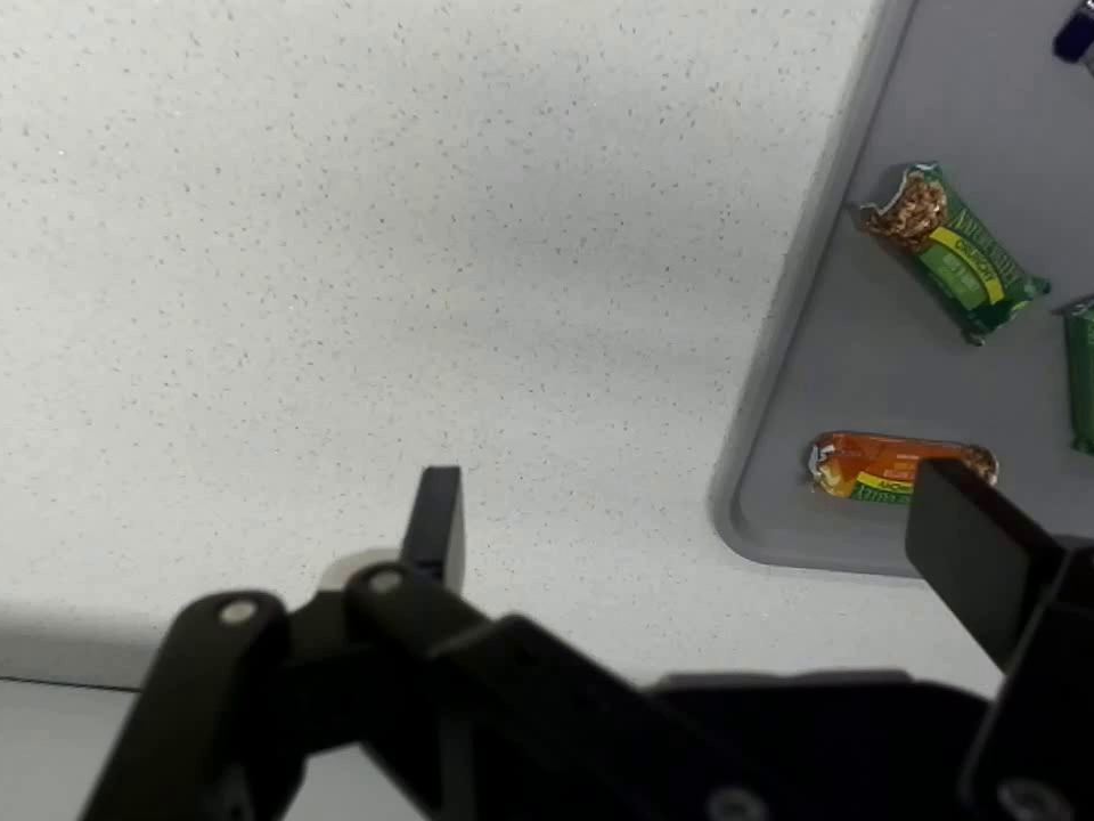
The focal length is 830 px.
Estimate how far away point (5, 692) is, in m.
0.623
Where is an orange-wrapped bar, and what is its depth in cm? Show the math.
Position in the image: (865, 466)
Edges: (898, 505), (905, 436)
Size in pixels = √((905 - 898)² + (505 - 436)²) = 69 px
Actual size ≈ 4.5 cm
Distance = focal length · actual size / size in pixels = 830 · 4.5 / 69 = 54.1 cm
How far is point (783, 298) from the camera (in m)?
0.485
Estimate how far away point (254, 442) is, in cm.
53.2
